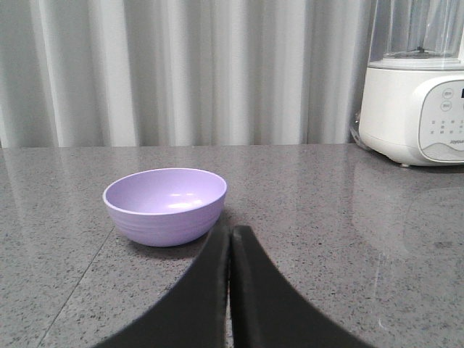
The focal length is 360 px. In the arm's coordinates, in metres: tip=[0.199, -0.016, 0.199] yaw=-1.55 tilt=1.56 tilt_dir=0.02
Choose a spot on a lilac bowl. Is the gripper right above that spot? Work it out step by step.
Lilac bowl: pixel (167, 206)
Going straight down, the gripper lands: below the picture
Error right in the picture ~ -0.078 m
Error up in the picture ~ 0.300 m
Picture right, in the arm's axes = (cos(yaw), sin(yaw)) = (cos(-1.55), sin(-1.55)) = (0.021, -1.000)
Picture up, in the arm's axes = (-sin(yaw), cos(yaw)) = (1.000, 0.021)
Move = error right * picture right + error up * picture up = -0.078 * (0.021, -1.000) + 0.300 * (1.000, 0.021) = (0.298, 0.084) m
Target = tip + move = (0.199, -0.016) + (0.298, 0.084) = (0.497, 0.068) m
Distance to move = sqrt(0.298**2 + 0.084**2) = 0.310 m
Lined up (within 0.02 m)? 0.310 >= 0.02, so no
